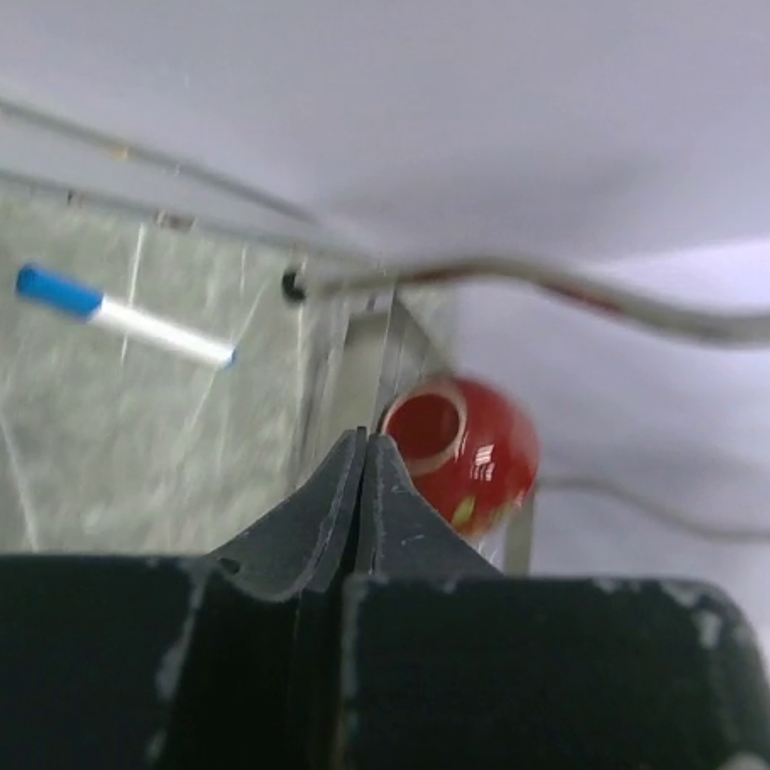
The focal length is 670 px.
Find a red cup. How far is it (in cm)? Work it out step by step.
Position in the image: (467, 444)
Edges: (416, 387), (517, 505)
Apparent size = sqrt((517 - 416)^2 + (505 - 387)^2) = 155 px
Actual size ≈ 10.0 cm
Depth = focal length * actual size / apparent size = 670 * 10.0 / 155 = 43.2 cm
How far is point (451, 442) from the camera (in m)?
0.410
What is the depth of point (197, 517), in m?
0.324
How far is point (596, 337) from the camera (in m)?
0.735
